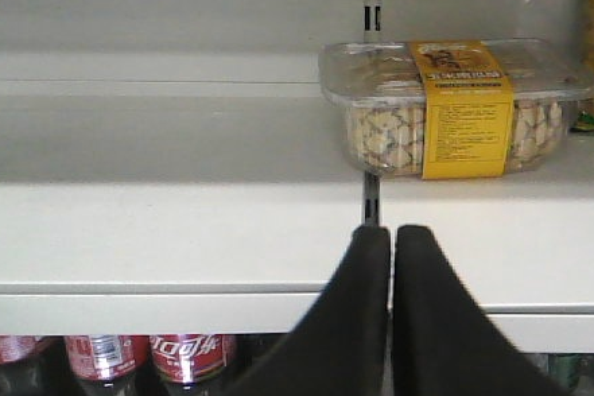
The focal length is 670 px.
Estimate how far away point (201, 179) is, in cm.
59.8
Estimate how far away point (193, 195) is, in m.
0.573
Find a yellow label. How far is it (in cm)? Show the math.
Pixel: (468, 89)
Opposite edges: (425, 110), (513, 105)
Apparent span = √((513 - 425)² + (110 - 105)²) = 88 px
True span ≈ 7.3 cm
Depth = focal length × true span / apparent span = 670 × 7.3 / 88 = 55.6 cm
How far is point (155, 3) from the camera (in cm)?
73.0
